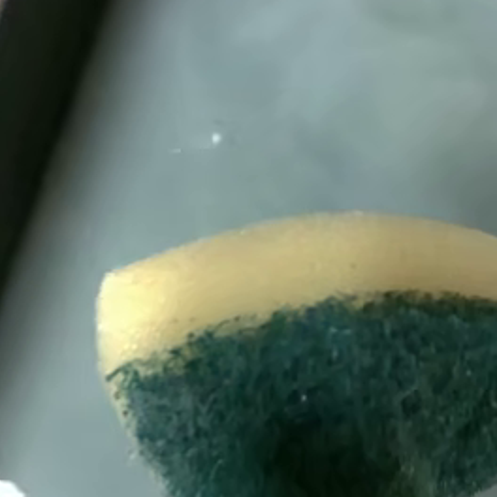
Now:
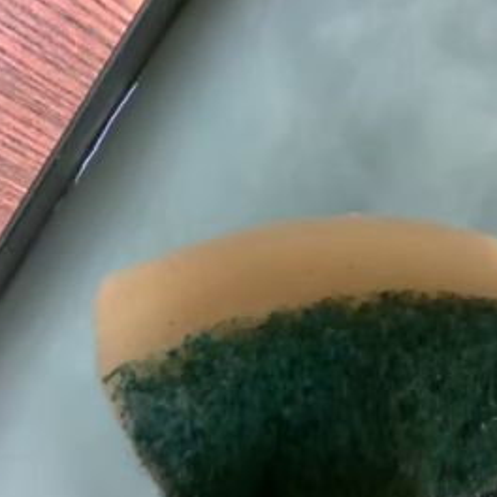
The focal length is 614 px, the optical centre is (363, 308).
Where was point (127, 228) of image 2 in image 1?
[97, 250]
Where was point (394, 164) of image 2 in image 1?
[362, 144]
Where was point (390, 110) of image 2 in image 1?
[346, 88]
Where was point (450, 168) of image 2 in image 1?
[430, 137]
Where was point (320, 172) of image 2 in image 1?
[282, 165]
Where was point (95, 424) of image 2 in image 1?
[102, 443]
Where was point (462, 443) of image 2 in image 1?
on the gripper
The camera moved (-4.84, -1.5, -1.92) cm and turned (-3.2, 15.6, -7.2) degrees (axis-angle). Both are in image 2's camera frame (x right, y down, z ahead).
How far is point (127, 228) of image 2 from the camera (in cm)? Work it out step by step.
In image 1: (97, 250)
Lens distortion: small
Corrected for the turn = (97, 250) rotated by (3.2, -15.6, 7.2) degrees = (-124, 150)
Shift in x = -124 - 127 = -251 px
Pixels from centre = -124 - 363 = -487 px
Depth = (focal length * move right - pixels from centre * move ahead) / shift = (614 * (-4.84) - (-487) * (-1.92)) / (-251) = (-2971.76 - 935.04) / (-251) = -3906.8 / (-251) = 15.6 cm
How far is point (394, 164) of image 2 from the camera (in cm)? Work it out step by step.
In image 1: (362, 144)
Lens distortion: small
Corrected for the turn = (362, 144) rotated by (3.2, -15.6, 7.2) degrees = (214, 91)
Shift in x = 214 - 394 = -180 px
Pixels from centre = 214 - 363 = -149 px
Depth = (focal length * move right - pixels from centre * move ahead) / shift = (614 * (-4.84) - (-149) * (-1.92)) / (-180) = (-2971.76 - 286.08) / (-180) = -3257.84 / (-180) = 18.1 cm
